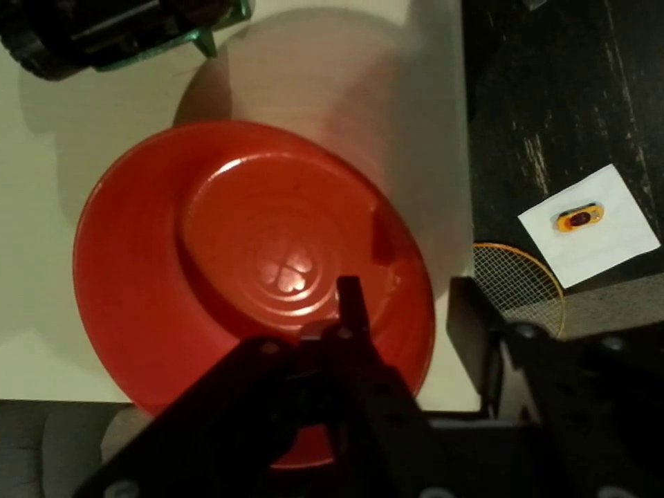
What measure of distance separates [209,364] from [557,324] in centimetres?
89.4

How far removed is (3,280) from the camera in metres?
0.237

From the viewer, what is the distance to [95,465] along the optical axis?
4.491 ft

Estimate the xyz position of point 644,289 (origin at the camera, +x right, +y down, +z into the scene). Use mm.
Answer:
(803, 105, 1336)

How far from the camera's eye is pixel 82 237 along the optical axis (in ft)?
0.551

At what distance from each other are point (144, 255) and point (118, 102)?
2.38 inches

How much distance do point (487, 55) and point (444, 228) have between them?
0.750 metres

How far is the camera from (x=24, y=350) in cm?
24.9

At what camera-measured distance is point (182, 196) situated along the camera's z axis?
193mm

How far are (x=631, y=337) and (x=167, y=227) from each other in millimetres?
1473

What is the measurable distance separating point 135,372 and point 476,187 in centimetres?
80.0

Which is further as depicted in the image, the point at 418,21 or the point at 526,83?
the point at 526,83

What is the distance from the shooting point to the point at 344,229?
188 mm

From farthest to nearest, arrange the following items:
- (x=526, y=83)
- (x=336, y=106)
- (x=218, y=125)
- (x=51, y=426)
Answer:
(x=51, y=426) > (x=526, y=83) > (x=336, y=106) > (x=218, y=125)

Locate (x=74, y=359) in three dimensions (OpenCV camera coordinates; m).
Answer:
(-0.126, 0.054, 0.243)

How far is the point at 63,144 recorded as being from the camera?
20.6 centimetres

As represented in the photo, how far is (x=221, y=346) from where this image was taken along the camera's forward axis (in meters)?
0.213

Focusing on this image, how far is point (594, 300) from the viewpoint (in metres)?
1.379

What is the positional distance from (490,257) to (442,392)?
77.9 centimetres

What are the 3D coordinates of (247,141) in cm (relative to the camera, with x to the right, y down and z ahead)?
(-2.8, -3.6, 17.1)

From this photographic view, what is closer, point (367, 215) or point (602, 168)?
point (367, 215)

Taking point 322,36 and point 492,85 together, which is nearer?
point 322,36

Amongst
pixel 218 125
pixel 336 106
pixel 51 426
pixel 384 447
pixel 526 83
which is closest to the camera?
pixel 384 447
